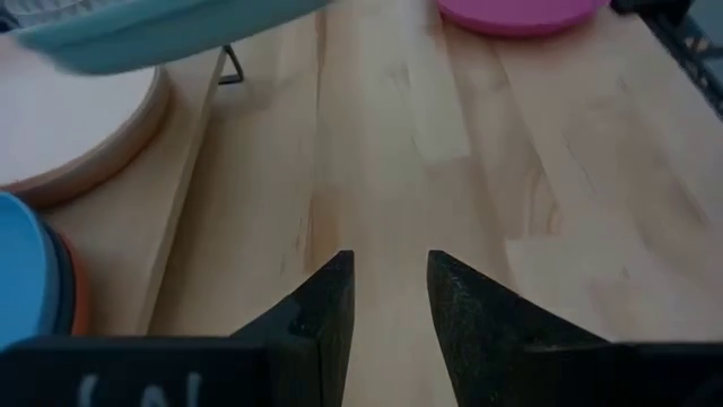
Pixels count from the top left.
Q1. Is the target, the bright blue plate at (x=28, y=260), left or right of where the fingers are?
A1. I'd say left.

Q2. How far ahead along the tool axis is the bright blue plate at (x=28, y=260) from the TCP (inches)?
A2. Approx. 3.2 inches.

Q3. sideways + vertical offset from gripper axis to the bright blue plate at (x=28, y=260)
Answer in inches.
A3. Move the gripper 7.7 inches to the left and 1.6 inches down.

